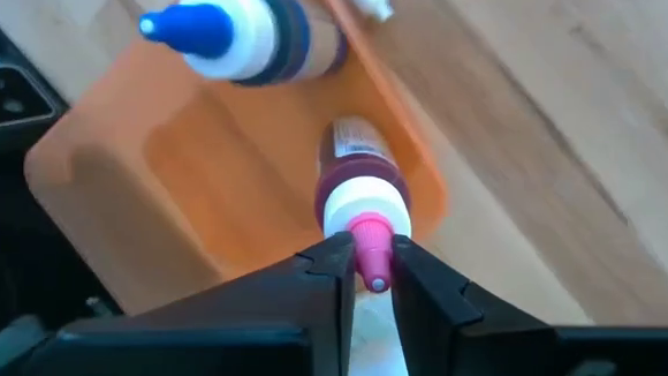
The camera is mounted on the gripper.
Say whether the blue-capped bottle at (x=229, y=34) is located less than 50 mm from the camera that shot this.
Nope.
For the log: distance between the blue-capped bottle at (x=229, y=34) and the point at (x=312, y=295) in mm? A rough figure will do.
78
Checking: how far is the point at (x=356, y=157) from my camera right now in mm? A rough figure will do.
131
The pink-capped bottle at (x=362, y=179) is how far from the camera in mm? A rough figure will do.
121
